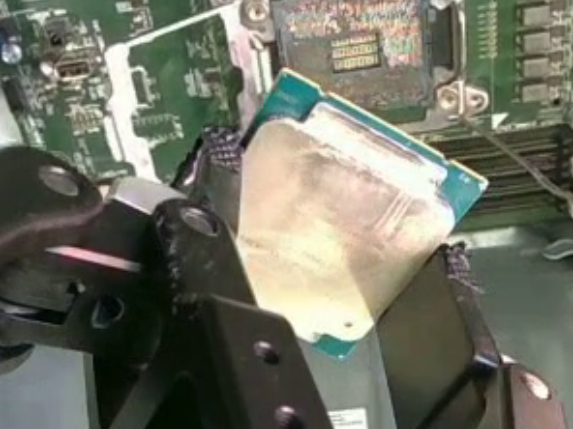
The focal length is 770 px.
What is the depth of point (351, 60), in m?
0.301
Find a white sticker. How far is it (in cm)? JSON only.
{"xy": [359, 428], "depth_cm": 26.7}
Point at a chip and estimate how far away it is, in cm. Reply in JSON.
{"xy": [359, 41], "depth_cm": 29.6}
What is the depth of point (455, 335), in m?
0.132
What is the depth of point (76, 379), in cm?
31.2
